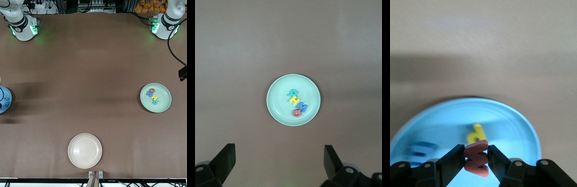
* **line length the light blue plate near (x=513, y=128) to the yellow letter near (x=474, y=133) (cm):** 5.5
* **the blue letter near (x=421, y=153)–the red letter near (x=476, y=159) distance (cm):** 8.6
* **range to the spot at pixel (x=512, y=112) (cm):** 18.9
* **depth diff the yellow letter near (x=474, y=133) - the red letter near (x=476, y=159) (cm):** 5.3
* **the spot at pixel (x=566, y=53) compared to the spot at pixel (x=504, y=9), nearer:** spot at pixel (x=504, y=9)
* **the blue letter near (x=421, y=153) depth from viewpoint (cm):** 18.9
